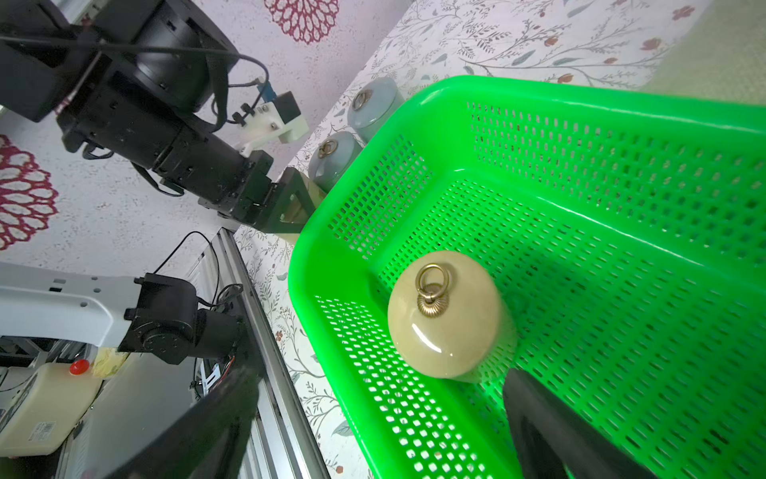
Q1. Tell me if the tool tip is pointed at the beige canister at (451, 321) with no more than 2.4 cm of miss. Answer in JSON.
A1. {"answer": false}

Q2. To grab the green basket at (597, 192), do I steer left or right? Answer in JSON.
A2. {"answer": "right"}

Q3. Find the gripper-frame vertical offset from the pointing axis to the green basket at (597, 192). Report lengths in cm. Answer in JSON. Count down as positive.
A3. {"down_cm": -2.0}

Q4. How far forward of the tool tip is the beige canister at (451, 321), along the tool axis? Report lengths in cm. Answer in JSON.
A4. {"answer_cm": 6.5}

Q5. Determine the axial distance between the fingertips and the green basket at (597, 192). Report lengths in cm. Answer in JSON.
A5. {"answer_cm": 14.8}

